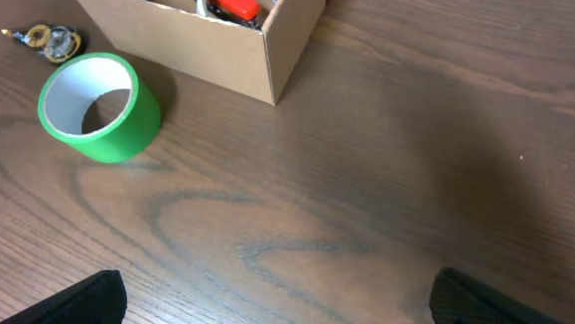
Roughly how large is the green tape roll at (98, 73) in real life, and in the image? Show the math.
Real size ≈ 10.0 cm
Edges: (59, 68), (141, 151)
Size in the image = √((141 - 59)² + (151 - 68)²) = 117 px
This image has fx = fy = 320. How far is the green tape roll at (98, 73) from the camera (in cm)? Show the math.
Depth = focal length · real size / size in the image = 320 · 10.0 / 117 = 27.4 cm
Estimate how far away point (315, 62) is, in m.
0.327
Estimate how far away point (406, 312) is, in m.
0.251
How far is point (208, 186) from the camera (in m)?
0.293
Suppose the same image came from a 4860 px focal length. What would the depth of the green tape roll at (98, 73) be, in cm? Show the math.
Depth = focal length · real size / size in the image = 4860 · 10.0 / 117 = 415.4 cm
